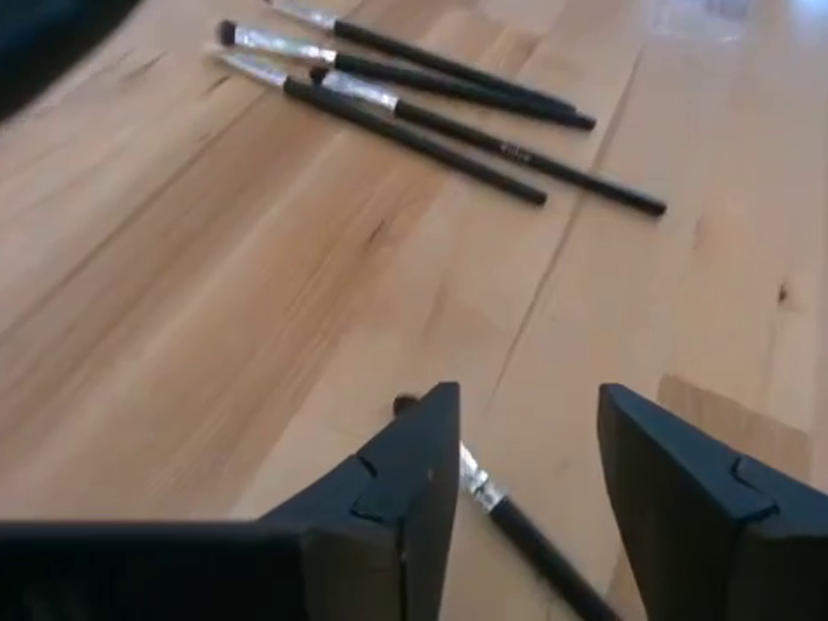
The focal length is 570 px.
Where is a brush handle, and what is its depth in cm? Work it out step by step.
Position in the image: (307, 93)
Edges: (286, 83), (545, 199)
Apparent span = sqrt((545 - 286)^2 + (199 - 83)^2) = 284 px
True span: about 10.4 cm
Distance from the camera = focal length * true span / apparent span = 570 * 10.4 / 284 = 20.9 cm
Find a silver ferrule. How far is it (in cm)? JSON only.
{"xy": [475, 482], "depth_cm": 13.8}
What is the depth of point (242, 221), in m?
0.17
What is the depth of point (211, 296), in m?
0.16
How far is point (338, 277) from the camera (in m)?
0.17
